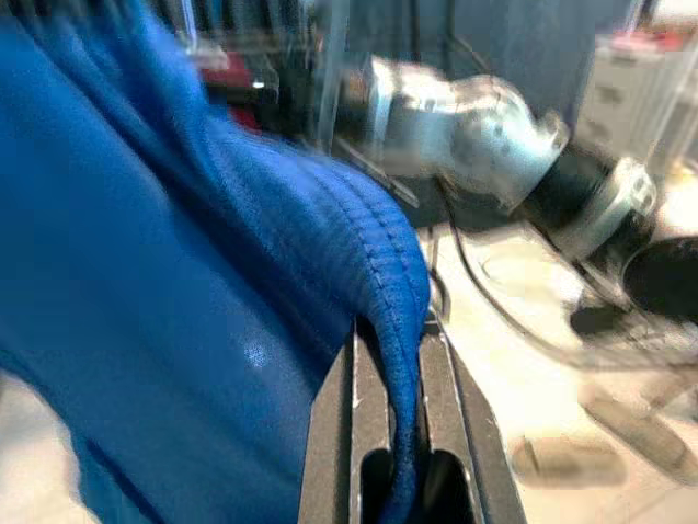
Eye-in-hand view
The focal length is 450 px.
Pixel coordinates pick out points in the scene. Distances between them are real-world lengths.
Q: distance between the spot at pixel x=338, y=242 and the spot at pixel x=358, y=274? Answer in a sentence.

The actual distance between the spot at pixel x=338, y=242 and the spot at pixel x=358, y=274 is close to 1.0 centimetres.

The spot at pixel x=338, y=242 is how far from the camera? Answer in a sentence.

The spot at pixel x=338, y=242 is at a depth of 9.5 centimetres.

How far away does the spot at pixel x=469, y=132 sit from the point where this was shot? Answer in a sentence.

From the lens, the spot at pixel x=469, y=132 is about 27.4 centimetres away.

